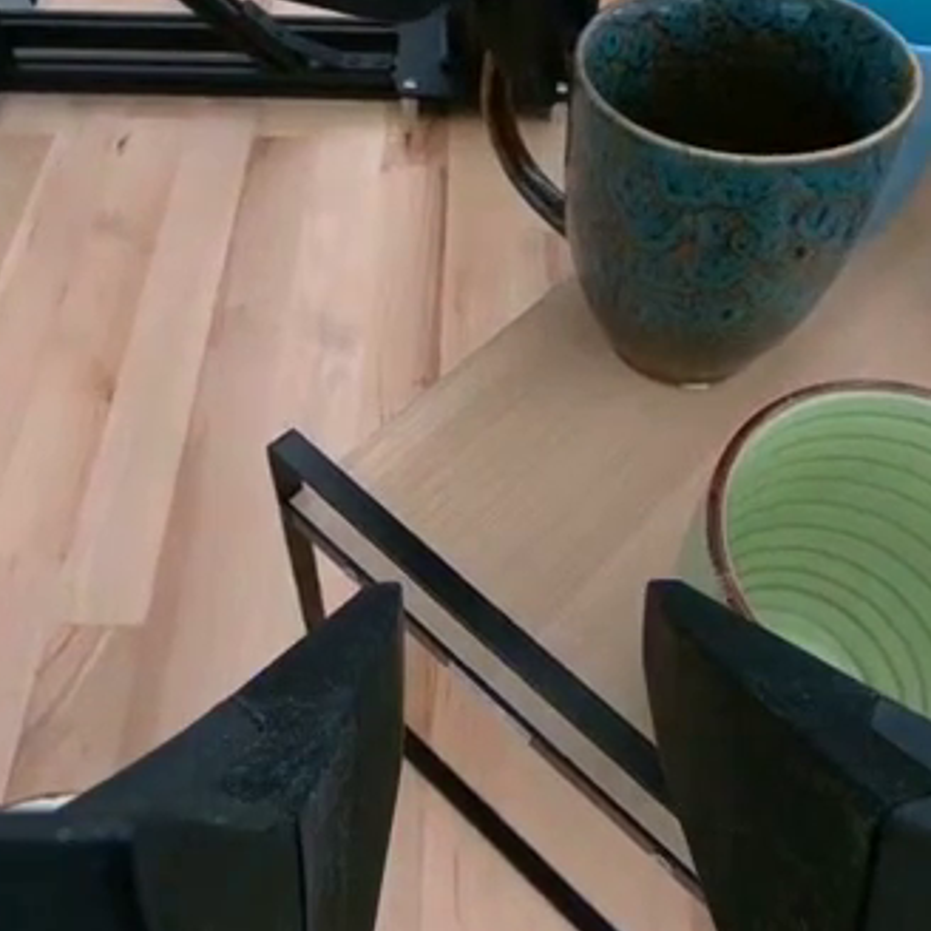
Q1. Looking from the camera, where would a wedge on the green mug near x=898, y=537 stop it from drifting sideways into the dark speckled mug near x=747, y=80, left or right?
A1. Left

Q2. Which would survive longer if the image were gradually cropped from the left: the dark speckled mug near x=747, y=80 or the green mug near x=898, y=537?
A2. The green mug

